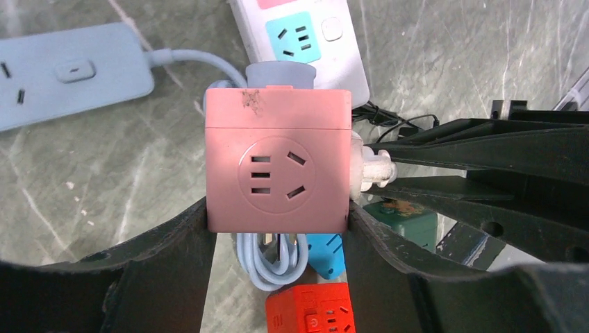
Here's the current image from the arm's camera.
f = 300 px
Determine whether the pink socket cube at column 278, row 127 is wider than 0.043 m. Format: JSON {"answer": true}
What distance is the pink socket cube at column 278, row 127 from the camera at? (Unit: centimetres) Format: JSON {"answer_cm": 11.7}
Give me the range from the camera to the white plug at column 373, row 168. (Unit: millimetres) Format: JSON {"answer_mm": 140}
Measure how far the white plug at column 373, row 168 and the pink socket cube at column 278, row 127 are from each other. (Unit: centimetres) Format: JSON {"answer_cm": 5.1}
